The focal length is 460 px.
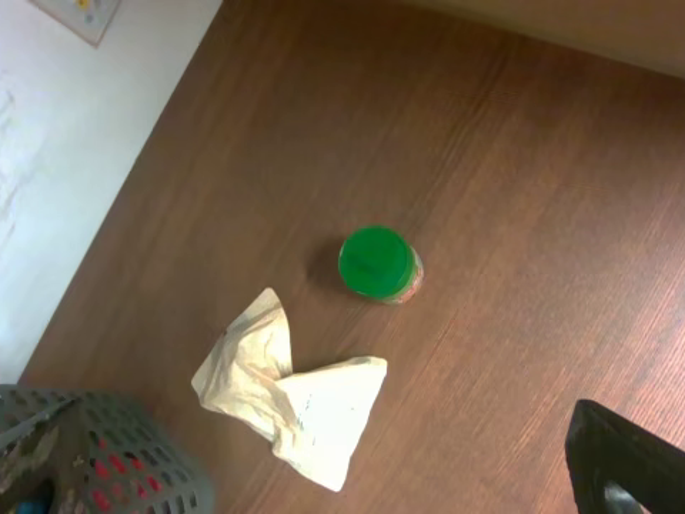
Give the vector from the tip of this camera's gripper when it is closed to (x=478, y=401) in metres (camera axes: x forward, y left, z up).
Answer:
(0.355, -0.134, -0.105)

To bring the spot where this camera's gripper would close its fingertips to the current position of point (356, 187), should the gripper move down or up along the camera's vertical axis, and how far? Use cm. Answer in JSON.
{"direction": "up", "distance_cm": 11.5}

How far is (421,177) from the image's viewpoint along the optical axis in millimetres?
511

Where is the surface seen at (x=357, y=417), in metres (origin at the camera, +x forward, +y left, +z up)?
(0.462, -0.015, -0.160)

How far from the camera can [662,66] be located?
1.451 ft

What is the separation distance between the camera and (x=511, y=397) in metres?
0.441

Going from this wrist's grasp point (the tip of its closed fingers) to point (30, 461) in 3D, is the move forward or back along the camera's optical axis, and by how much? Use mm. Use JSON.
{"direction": "back", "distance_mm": 24}

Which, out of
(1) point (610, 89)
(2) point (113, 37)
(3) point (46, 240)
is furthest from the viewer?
(3) point (46, 240)

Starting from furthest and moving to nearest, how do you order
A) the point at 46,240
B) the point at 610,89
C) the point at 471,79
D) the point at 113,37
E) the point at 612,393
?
the point at 46,240 → the point at 113,37 → the point at 471,79 → the point at 610,89 → the point at 612,393

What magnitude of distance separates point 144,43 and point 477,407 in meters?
0.592

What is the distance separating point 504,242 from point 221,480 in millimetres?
409

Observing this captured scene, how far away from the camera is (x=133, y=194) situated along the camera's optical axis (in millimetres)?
652

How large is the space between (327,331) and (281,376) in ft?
0.225

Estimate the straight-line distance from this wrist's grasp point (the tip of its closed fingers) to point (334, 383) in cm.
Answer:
36.8

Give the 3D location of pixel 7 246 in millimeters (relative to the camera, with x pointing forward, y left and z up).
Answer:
(567, 421, 14)

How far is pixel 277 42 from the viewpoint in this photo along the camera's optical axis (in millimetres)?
616

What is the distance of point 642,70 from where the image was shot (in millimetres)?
453

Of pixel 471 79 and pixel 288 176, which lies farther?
pixel 288 176

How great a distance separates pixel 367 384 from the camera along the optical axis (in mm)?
457

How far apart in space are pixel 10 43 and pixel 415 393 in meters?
0.554

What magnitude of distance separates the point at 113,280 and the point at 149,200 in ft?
0.400

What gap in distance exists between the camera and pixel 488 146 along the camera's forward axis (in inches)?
19.38

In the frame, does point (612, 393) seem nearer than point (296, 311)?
Yes

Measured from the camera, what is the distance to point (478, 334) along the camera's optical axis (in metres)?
0.461

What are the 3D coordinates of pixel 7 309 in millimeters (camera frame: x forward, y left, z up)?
(606, 450, -70)

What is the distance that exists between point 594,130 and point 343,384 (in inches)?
13.83

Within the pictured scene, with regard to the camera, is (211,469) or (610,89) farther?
(211,469)
